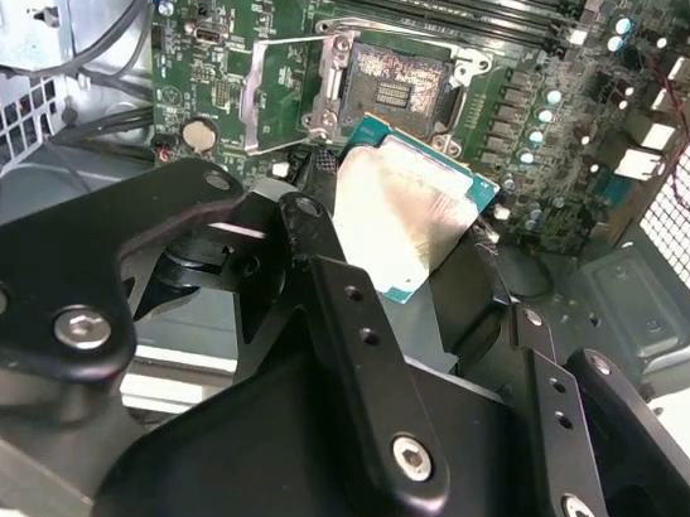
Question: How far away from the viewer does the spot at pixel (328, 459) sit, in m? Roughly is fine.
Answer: 0.07 m

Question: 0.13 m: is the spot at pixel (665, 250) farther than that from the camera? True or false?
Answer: true

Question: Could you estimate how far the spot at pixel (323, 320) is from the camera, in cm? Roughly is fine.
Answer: 8 cm

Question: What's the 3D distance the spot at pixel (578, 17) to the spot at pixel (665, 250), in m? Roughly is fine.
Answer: 0.14 m

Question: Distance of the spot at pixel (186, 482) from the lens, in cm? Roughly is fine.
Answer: 6 cm

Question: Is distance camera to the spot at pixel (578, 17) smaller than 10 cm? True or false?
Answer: false

